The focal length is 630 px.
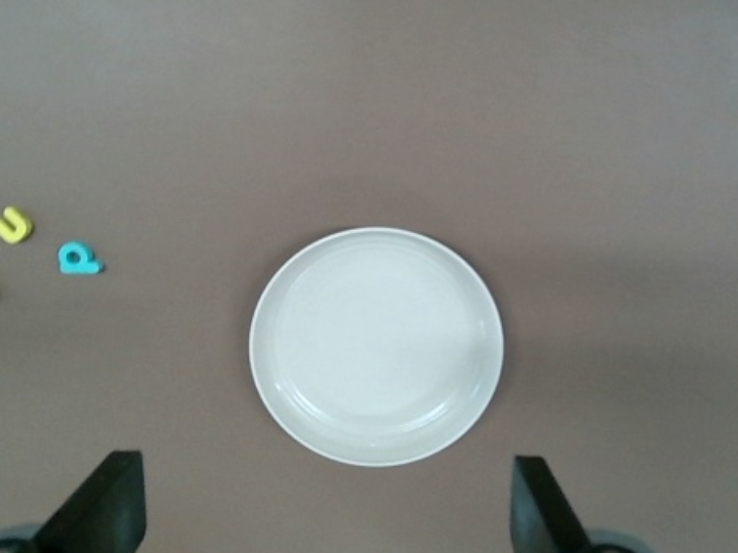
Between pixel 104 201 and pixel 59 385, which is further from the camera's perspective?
pixel 59 385

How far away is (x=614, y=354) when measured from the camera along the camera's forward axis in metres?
0.511

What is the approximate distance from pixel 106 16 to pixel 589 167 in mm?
383

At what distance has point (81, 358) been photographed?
0.528m

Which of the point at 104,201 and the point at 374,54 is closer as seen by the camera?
the point at 374,54

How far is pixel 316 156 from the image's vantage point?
47.8 cm

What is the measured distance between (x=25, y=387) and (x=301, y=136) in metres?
0.319

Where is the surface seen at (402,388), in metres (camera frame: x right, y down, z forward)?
(0.027, 0.091, 0.518)

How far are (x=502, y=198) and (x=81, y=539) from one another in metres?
0.409

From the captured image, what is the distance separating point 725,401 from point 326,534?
357mm

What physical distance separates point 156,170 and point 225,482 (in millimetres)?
273

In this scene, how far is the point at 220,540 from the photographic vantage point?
567mm

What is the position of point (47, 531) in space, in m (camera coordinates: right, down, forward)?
(-0.059, 0.047, 0.118)

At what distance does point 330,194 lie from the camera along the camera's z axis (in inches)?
19.13

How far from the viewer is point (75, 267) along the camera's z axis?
503 mm

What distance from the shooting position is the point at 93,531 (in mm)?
125

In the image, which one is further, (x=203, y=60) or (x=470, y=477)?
(x=470, y=477)

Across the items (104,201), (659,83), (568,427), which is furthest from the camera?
(568,427)

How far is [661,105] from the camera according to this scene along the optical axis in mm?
460

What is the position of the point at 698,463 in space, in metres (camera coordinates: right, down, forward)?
(0.278, 0.157, 0.532)

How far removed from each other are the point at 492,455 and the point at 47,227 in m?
0.411

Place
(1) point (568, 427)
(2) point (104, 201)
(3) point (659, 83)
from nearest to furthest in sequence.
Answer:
(3) point (659, 83), (2) point (104, 201), (1) point (568, 427)

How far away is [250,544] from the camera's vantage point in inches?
22.31
